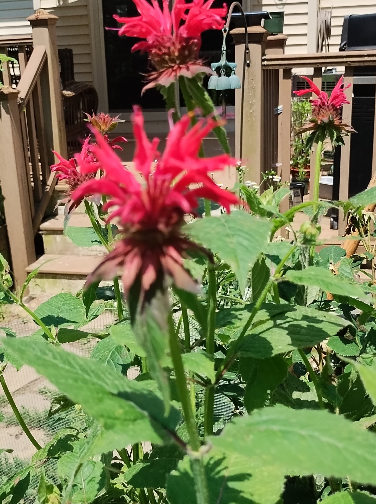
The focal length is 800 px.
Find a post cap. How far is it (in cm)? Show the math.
Location: (42, 18)
Opposite edges: (27, 18), (58, 18)
Span in the image = 58 - 27 = 31 px
Physical span: about 14.6 cm
Depth = focal length * physical span / span in the image = 800 * 14.6 / 31 = 376.8 cm
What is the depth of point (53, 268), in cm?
356.1
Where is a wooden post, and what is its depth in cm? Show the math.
Location: (345, 150)
Opposite edges: (341, 234), (350, 66)
Span in the image = sqrt((350 - 341)^2 + (234 - 66)^2) = 168 px
Physical span: about 66.4 cm
Depth = focal length * physical span / span in the image = 800 * 66.4 / 168 = 316.2 cm
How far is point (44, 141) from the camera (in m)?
3.987
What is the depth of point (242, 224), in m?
0.788
